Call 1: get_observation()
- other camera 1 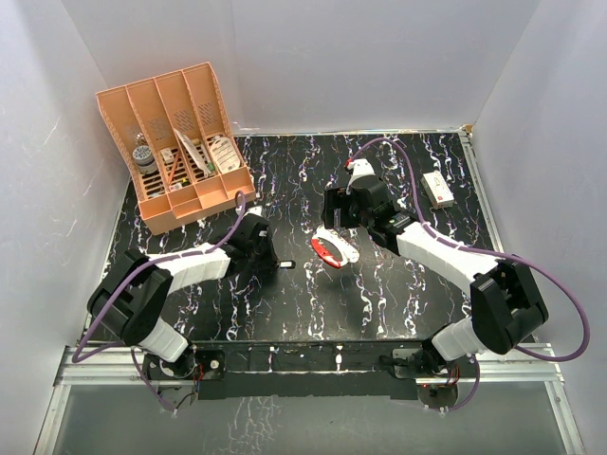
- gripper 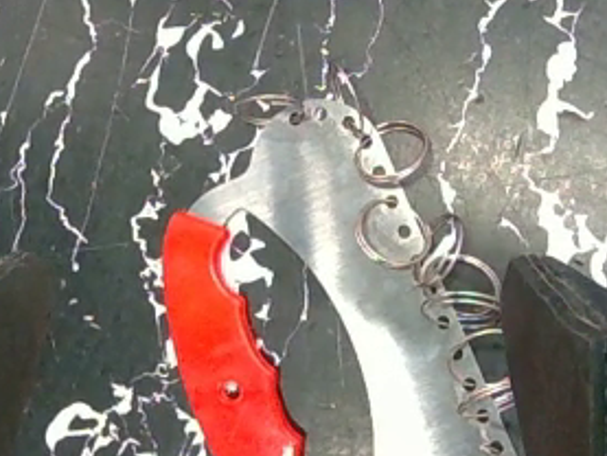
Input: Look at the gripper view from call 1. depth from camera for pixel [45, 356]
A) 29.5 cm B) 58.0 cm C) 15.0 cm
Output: A
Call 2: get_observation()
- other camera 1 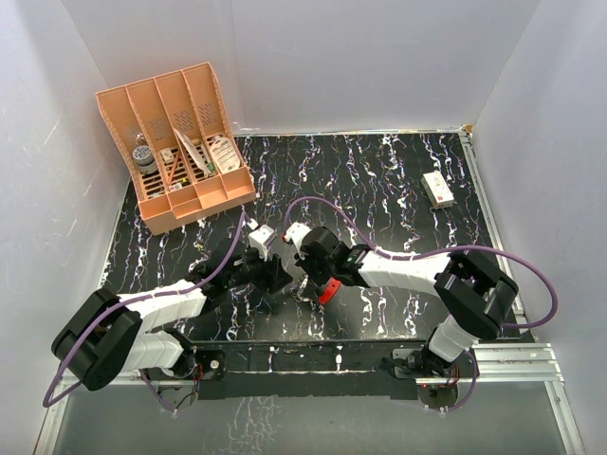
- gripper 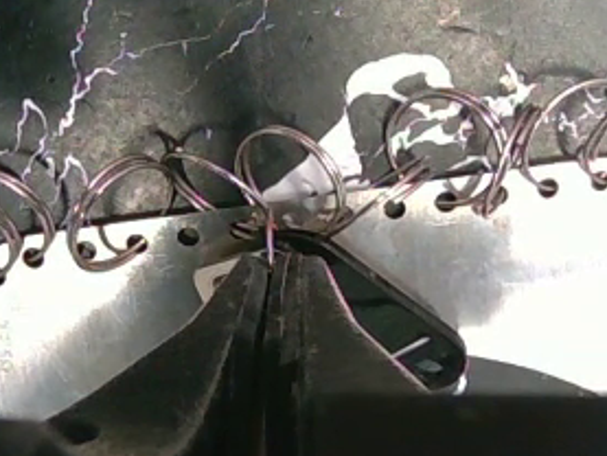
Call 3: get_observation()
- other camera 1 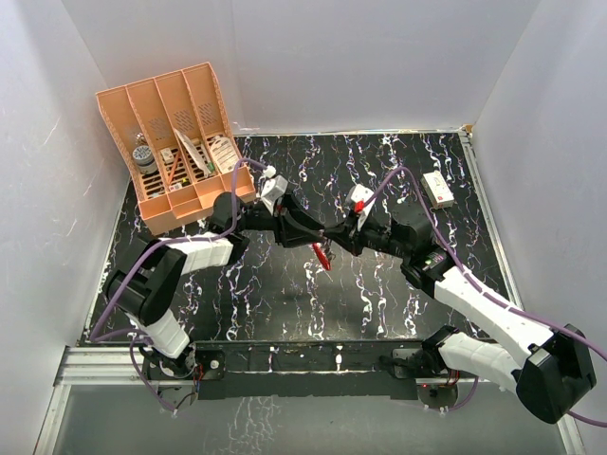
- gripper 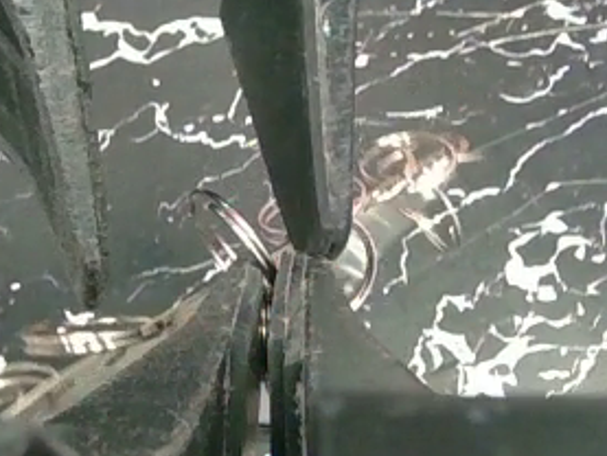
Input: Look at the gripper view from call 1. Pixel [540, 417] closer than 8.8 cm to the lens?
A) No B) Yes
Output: A
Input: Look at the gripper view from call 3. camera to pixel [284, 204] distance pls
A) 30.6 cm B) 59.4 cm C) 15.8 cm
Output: C
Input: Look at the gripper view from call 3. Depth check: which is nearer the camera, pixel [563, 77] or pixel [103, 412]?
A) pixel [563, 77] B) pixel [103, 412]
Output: B
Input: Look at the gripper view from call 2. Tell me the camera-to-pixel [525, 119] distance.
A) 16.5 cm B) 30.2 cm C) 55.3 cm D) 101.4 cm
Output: A
